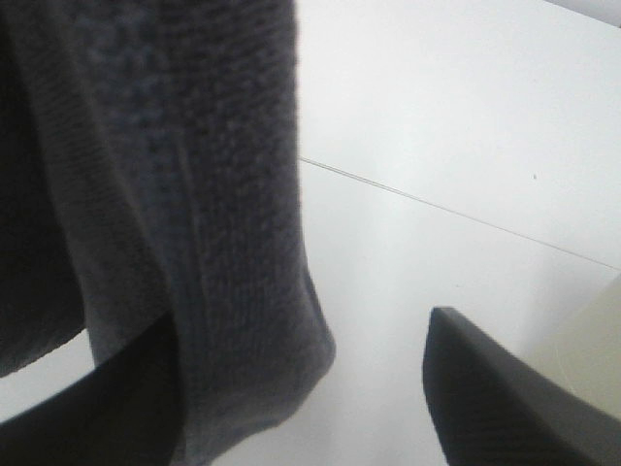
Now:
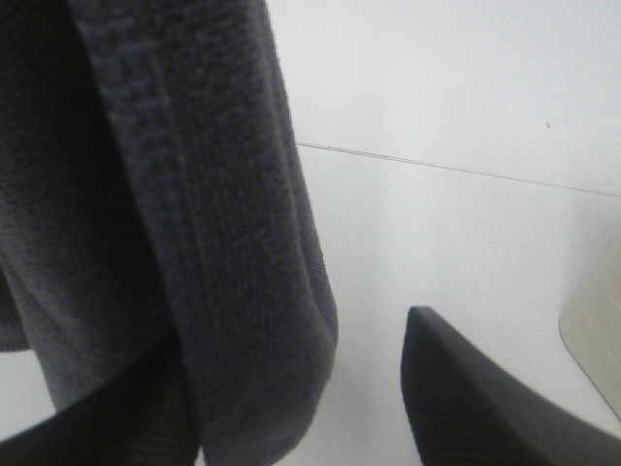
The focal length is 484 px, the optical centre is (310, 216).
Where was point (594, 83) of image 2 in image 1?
[586, 143]
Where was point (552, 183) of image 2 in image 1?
[529, 236]
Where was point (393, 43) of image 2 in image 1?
[401, 68]
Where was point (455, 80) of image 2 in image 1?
[454, 116]
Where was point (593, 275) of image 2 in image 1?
[552, 333]
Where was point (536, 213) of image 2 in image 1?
[509, 263]
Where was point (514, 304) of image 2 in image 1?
hidden
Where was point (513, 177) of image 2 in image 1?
[494, 223]
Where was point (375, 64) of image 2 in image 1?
[379, 87]
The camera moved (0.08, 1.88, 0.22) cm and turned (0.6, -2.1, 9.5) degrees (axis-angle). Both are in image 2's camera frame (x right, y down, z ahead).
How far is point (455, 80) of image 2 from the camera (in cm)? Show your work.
In image 1: (454, 116)
Lens distortion: small
Corrected for the turn = (454, 116) rotated by (-0.6, 2.1, -9.5) degrees = (455, 96)
Shift in y = 96 − 80 = 16 px
Pixels from centre = 96 − 216 = -120 px
Depth = (focal length × move down − pixels from centre × move ahead) ÷ shift = (484 × 1.88 − (-120) × 0.22) ÷ 16 = (909.92 − (-26.4)) ÷ 16 = 936.32 ÷ 16 = 58.5 cm
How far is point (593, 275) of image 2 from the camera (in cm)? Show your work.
In image 1: (552, 333)
Lens distortion: small
Corrected for the turn = (552, 333) rotated by (-0.6, 2.1, -9.5) degrees = (592, 297)
Shift in y = 297 − 275 = 22 px
Pixels from centre = 297 − 216 = 81 px
Depth = (focal length × move down − pixels from centre × move ahead) ÷ shift = (484 × 1.88 − 81 × 0.22) ÷ 22 = (909.92 − 17.82) ÷ 22 = 892.1 ÷ 22 = 40.6 cm
